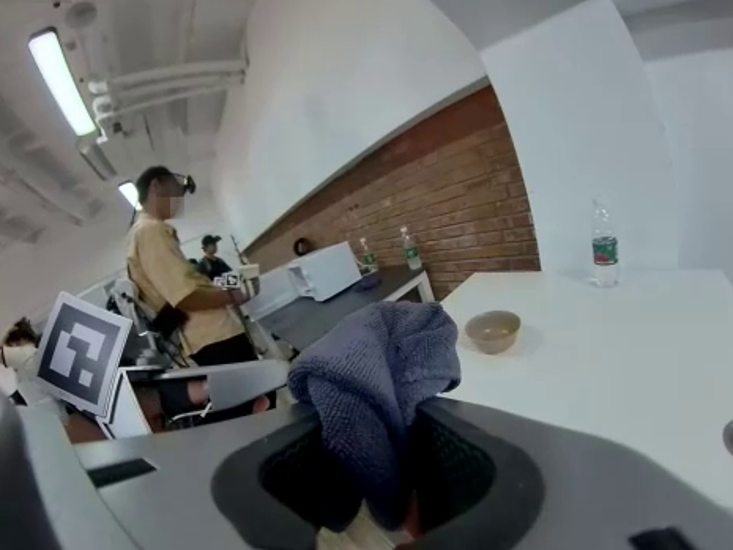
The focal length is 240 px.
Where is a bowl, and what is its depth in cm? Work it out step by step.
Pixel: (492, 331)
Edges: (471, 339), (521, 323)
Size in pixels = sqrt((521 - 471)^2 + (339 - 323)^2) = 52 px
Physical size ≈ 10.8 cm
Depth = focal length * physical size / size in pixels = 240 * 10.8 / 52 = 49.8 cm
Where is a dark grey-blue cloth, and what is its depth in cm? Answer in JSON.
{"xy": [391, 356], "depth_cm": 9.9}
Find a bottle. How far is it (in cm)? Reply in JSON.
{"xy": [601, 224], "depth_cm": 43.4}
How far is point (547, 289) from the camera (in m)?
0.576
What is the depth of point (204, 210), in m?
3.794
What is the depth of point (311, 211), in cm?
197.9
